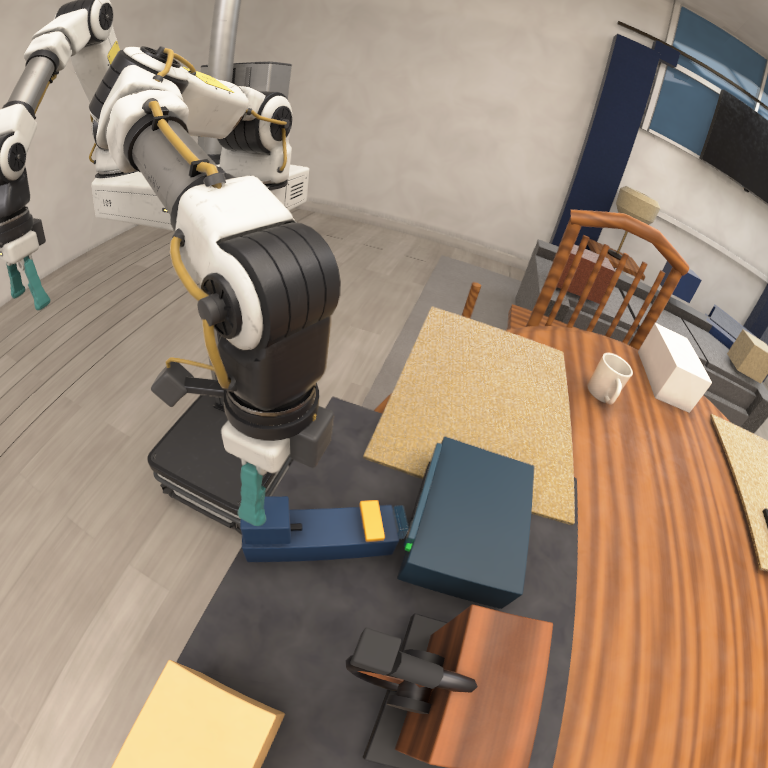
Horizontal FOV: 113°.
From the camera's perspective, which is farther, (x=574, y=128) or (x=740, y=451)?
(x=574, y=128)

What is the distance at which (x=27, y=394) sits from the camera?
1.39 m

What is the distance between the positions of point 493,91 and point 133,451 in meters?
3.50

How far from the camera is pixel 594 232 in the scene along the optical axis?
2841 millimetres

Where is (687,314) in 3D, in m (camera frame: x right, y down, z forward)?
(2.233, -0.511, 2.240)

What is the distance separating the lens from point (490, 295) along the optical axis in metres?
2.78

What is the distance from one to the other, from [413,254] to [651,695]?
3.20 meters

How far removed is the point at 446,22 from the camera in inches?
87.00

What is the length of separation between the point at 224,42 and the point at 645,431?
1.19 meters

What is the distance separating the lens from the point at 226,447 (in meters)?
0.27

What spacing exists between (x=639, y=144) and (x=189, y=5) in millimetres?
4195

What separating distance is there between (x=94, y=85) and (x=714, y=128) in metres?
3.83

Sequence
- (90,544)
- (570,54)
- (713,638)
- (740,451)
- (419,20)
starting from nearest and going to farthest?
(713,638) < (740,451) < (90,544) < (570,54) < (419,20)

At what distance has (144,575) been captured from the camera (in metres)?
1.00

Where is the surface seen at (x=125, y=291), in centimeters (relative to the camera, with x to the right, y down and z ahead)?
(-170.9, -61.2, 214.5)

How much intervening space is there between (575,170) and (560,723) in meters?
3.50

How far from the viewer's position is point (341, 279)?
260.8cm

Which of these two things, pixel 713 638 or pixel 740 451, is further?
pixel 740 451

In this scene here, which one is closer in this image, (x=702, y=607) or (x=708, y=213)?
(x=702, y=607)

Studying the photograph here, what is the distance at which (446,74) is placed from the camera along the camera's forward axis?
8.276 ft

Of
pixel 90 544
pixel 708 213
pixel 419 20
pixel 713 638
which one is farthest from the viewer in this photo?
pixel 708 213

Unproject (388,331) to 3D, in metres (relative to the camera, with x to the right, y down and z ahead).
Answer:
(0.026, -0.301, 2.225)

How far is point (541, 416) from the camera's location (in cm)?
68.6
